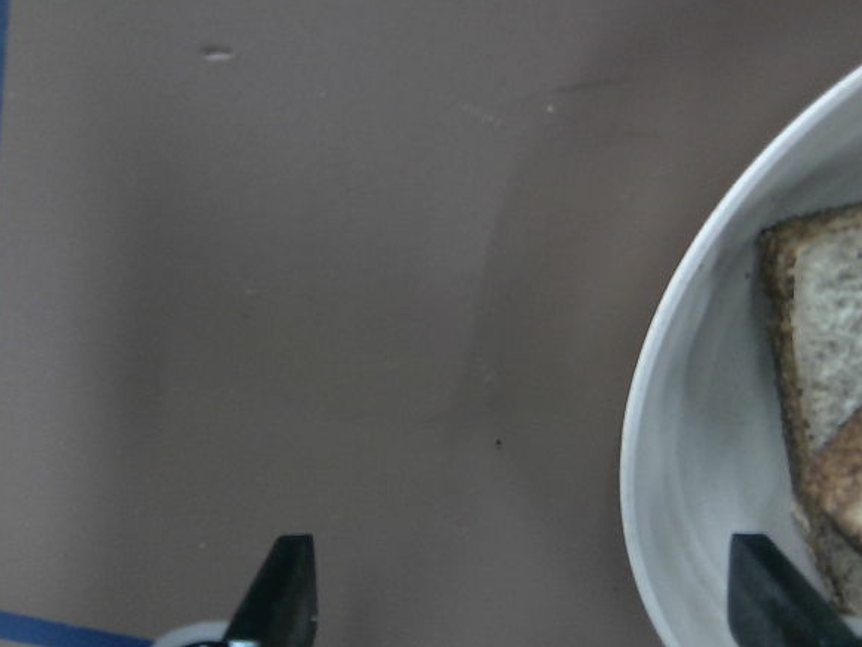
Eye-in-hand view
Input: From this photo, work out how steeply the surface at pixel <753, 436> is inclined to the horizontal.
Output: 18 deg
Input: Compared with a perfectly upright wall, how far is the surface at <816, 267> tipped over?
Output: 84 deg
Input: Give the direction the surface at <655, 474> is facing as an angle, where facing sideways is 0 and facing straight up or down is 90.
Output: 46 deg
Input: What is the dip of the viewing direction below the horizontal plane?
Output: 73 deg
